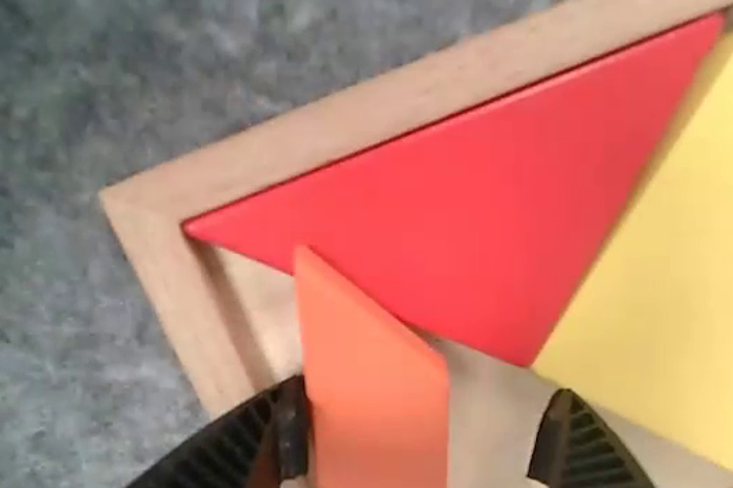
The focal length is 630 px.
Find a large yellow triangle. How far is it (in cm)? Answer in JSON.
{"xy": [665, 339], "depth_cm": 12.4}
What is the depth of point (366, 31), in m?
0.112
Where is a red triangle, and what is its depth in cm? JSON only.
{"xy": [469, 222], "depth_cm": 11.5}
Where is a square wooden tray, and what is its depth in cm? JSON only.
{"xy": [225, 306], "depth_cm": 11.7}
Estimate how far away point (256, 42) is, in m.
0.112
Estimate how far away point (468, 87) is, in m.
0.108
